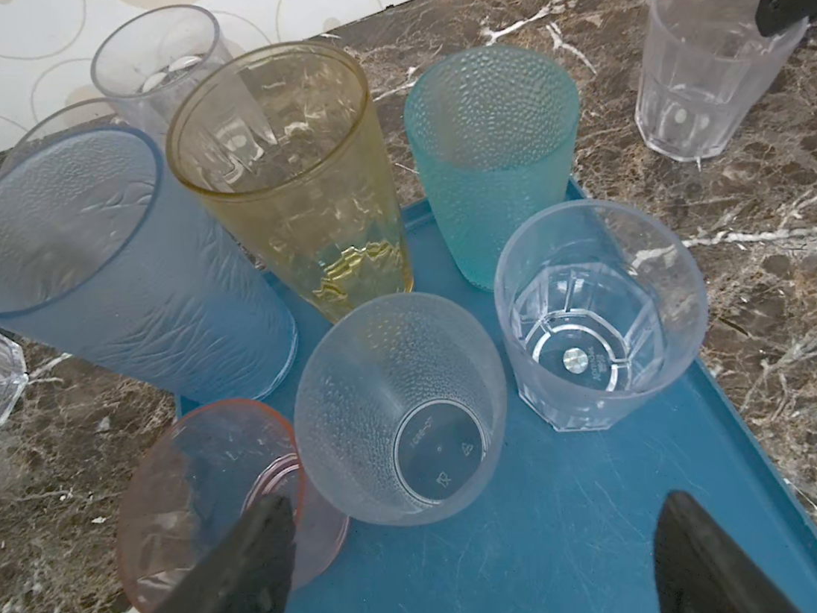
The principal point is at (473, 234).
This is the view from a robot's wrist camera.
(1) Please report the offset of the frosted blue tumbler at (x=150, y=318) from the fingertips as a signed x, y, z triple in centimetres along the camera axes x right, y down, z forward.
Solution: (-12.6, -2.2, 10.4)
